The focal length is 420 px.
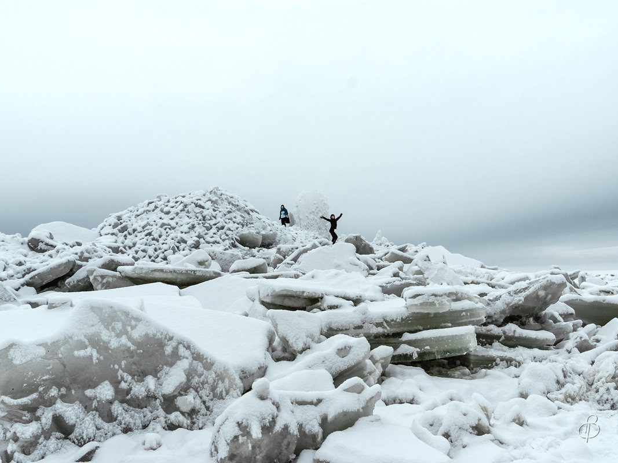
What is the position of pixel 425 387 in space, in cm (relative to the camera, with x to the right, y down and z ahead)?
(83, 111, 301)

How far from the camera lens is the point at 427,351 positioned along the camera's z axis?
3393 millimetres

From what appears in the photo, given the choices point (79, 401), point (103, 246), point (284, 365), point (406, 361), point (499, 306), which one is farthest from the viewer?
point (103, 246)

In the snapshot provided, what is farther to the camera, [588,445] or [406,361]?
[406,361]

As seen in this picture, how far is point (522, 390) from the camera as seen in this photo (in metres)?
2.83

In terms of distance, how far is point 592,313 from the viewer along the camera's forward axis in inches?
195

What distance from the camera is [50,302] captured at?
9.79ft

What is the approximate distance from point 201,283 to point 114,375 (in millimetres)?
2836

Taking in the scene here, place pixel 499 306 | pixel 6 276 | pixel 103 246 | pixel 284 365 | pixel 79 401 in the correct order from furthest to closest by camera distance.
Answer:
pixel 103 246, pixel 6 276, pixel 499 306, pixel 284 365, pixel 79 401

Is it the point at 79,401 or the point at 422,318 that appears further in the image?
the point at 422,318

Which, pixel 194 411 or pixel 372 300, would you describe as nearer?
pixel 194 411

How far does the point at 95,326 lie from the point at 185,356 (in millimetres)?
457

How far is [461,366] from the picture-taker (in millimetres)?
3584

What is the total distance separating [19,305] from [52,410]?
281 cm

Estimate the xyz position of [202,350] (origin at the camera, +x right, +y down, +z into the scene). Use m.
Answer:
(-0.56, 0.63, 2.22)

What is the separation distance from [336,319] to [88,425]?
1.83m

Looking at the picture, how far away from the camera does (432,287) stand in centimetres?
351

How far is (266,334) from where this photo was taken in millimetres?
2825

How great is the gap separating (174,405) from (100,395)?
351 mm

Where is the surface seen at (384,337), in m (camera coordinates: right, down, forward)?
(0.61, 0.87, 3.43)

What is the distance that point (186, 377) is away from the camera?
2.14m

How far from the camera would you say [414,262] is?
6.42 m

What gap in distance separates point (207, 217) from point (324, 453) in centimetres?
1024
